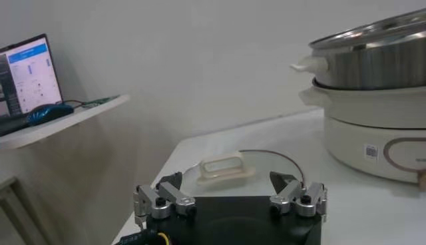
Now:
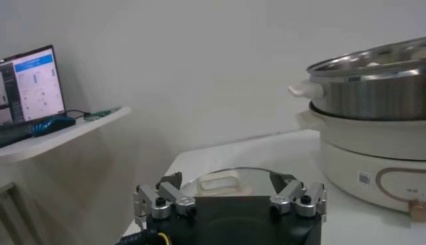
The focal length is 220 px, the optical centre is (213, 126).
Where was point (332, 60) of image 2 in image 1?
[335, 36]
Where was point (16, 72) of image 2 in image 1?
[11, 64]
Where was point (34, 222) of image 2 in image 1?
[38, 216]
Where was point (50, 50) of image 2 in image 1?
[43, 40]
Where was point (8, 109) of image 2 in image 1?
[4, 102]
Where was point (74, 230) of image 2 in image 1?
[79, 222]
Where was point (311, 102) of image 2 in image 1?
[315, 79]
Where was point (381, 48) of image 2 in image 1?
[385, 21]
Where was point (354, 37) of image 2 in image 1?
[356, 14]
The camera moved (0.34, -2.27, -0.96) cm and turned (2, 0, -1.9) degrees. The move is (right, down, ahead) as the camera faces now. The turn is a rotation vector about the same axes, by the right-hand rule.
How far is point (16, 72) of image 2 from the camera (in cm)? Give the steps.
Same point in image 1: (11, 64)
Lens distortion: small
Corrected for the turn = (11, 64) rotated by (-2, 0, 1.9) degrees = (15, 66)
Parallax in y = 66 - 72 = -6 px, too small to triangulate
Depth ≈ 78.6 cm
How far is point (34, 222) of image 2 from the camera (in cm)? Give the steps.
Same point in image 1: (38, 216)
Lens distortion: small
Corrected for the turn = (38, 216) rotated by (-2, 0, 1.9) degrees = (32, 219)
Parallax in y = 219 - 222 = -3 px, too small to triangulate
Depth ≈ 110.1 cm
